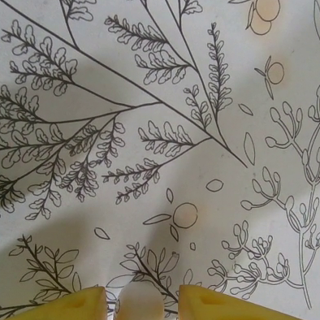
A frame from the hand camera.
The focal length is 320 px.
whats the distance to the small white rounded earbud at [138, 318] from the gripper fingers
5 mm
